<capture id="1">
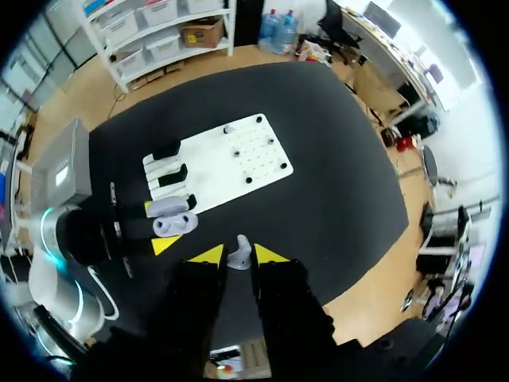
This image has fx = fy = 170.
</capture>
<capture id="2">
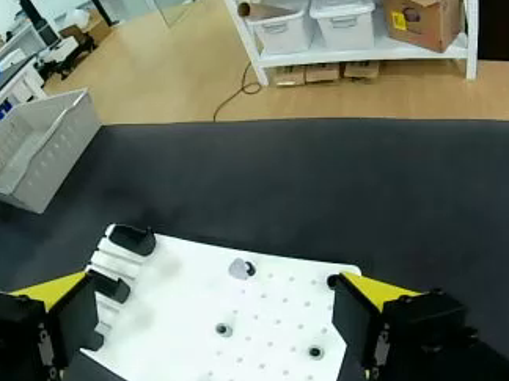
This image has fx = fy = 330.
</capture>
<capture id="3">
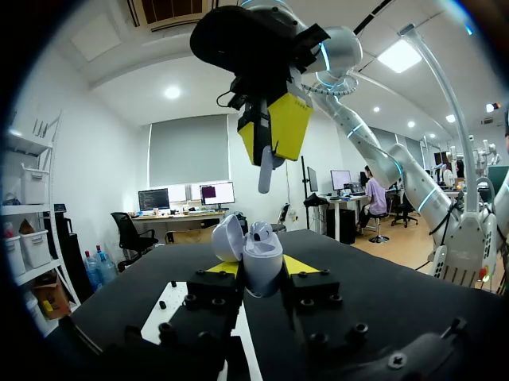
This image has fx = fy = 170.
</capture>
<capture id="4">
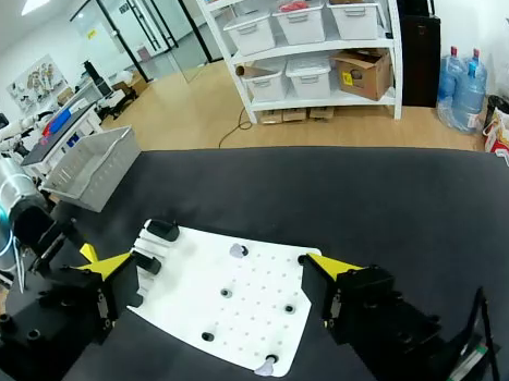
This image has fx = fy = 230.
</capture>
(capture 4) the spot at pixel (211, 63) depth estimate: 3.28 meters
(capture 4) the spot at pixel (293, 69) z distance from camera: 1.40 meters
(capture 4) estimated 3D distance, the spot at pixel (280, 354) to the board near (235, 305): 0.08 meters
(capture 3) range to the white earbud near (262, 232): 0.11 meters
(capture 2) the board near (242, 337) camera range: 0.26 meters
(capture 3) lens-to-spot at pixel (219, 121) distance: 2.77 meters
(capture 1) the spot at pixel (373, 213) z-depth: 0.35 meters
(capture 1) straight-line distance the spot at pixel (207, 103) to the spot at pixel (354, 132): 0.41 meters
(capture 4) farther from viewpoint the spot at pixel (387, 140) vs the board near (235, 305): The spot at pixel (387, 140)
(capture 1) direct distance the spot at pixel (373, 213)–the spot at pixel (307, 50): 1.65 meters
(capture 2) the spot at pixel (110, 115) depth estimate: 2.22 meters
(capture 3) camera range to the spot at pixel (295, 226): 2.97 meters
